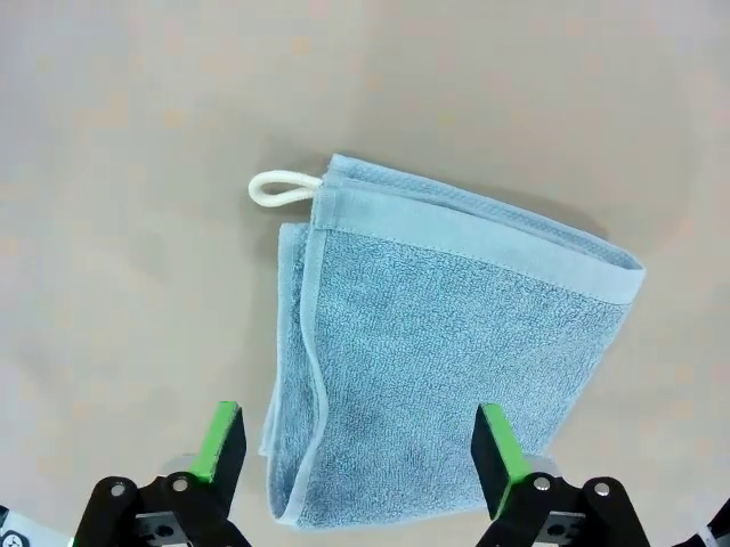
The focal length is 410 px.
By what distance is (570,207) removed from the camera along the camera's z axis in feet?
0.601

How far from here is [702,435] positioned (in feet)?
0.892

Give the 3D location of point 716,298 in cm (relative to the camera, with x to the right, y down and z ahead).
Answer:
(24.1, 1.1, 21.1)

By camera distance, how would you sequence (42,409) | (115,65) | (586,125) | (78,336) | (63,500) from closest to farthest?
(115,65), (586,125), (78,336), (42,409), (63,500)

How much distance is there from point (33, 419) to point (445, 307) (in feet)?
1.004

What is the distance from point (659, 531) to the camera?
34.5cm

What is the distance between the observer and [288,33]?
0.148 meters

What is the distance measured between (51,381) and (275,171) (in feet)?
0.685

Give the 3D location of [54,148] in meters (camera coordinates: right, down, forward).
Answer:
(-0.157, -0.067, 0.157)

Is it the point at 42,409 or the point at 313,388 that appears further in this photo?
the point at 42,409

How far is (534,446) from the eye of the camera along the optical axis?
23.1 centimetres

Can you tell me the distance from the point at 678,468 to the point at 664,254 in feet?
0.826

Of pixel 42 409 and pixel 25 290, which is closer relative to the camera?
pixel 25 290

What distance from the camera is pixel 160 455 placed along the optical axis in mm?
237

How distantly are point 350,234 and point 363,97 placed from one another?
58 millimetres

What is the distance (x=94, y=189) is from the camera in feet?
0.551

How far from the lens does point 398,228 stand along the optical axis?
172mm

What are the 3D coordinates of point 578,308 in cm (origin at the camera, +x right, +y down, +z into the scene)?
(10.7, 1.3, 19.1)

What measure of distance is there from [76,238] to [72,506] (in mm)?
277

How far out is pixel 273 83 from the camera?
0.513ft

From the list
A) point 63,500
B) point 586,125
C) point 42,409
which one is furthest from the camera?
point 63,500

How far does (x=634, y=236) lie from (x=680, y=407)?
172 mm

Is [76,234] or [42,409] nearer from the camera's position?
[76,234]
